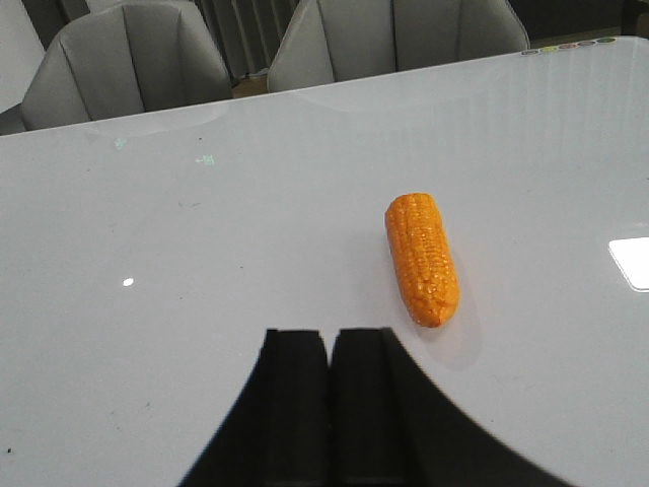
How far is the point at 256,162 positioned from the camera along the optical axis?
631 millimetres

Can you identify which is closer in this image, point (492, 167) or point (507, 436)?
point (507, 436)

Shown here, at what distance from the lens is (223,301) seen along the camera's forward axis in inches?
15.92

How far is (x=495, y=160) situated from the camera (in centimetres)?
51.9

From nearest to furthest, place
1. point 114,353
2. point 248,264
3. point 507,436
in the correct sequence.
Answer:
point 507,436
point 114,353
point 248,264

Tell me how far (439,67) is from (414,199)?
507mm

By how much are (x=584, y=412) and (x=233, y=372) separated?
211 millimetres

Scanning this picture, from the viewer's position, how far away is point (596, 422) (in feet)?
0.859

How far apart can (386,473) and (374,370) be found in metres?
0.025

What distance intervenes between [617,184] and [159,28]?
1.029 meters

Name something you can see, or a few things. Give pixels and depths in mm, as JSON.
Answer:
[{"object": "tabletop", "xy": [204, 255], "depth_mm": 468}]

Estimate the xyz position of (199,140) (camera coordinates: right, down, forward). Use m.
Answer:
(-0.180, -0.135, 0.739)

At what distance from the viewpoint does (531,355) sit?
306 millimetres

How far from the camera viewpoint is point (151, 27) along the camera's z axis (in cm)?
115.1

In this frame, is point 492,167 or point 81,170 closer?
point 492,167

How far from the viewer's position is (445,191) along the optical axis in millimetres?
486

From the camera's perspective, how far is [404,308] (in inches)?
14.18

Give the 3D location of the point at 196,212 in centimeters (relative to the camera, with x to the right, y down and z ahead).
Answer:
(-13.6, -2.1, 54.5)
